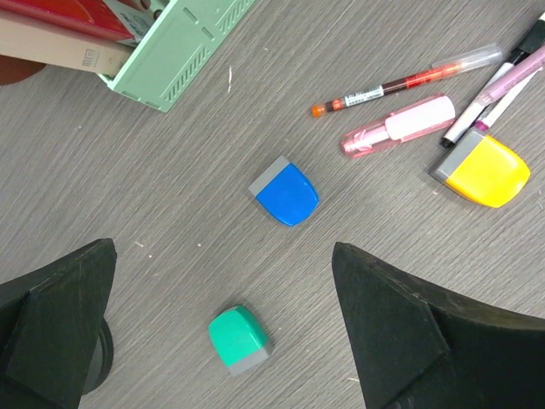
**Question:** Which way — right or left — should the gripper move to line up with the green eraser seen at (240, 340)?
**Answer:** Right

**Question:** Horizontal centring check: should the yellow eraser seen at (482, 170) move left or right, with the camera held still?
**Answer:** Left

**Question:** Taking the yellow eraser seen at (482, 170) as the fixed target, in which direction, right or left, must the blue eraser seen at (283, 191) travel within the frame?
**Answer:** Right

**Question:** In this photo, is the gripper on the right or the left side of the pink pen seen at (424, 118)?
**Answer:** Left

